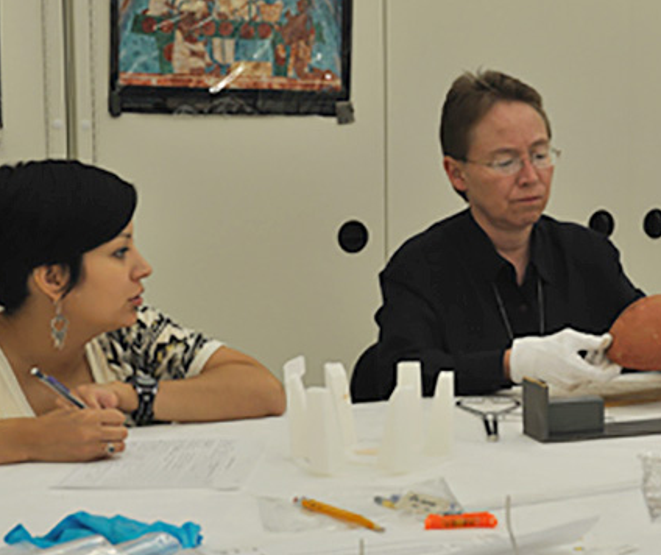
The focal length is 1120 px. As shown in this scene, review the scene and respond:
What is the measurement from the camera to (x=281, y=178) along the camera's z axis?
2.78 meters

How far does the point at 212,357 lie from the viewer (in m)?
1.94

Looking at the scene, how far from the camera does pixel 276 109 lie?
109 inches

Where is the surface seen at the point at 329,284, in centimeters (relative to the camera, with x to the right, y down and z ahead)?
(0, 2, 285)

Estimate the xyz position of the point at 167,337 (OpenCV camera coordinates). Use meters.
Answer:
(-0.29, 0.11, 1.97)

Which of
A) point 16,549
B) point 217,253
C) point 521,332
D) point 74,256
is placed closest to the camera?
point 16,549

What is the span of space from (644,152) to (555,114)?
0.30 m

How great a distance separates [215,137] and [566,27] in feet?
3.32

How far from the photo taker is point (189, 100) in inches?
105

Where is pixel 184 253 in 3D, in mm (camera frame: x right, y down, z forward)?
(-354, -59, 2712)

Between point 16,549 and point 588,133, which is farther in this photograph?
point 588,133

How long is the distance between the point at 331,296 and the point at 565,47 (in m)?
0.93

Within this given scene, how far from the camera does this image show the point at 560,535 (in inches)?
43.9

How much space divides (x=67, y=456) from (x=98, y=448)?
4 centimetres

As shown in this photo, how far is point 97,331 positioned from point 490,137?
936 mm

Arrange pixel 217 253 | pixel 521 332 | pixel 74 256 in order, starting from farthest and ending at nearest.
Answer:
pixel 217 253
pixel 521 332
pixel 74 256

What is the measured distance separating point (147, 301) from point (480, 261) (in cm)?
87

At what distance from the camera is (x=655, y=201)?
3.13m

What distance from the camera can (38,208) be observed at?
1.79m

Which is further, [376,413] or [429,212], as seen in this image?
[429,212]

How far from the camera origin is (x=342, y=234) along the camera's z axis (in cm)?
285

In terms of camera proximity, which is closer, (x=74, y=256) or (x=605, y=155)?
(x=74, y=256)

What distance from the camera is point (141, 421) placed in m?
1.78
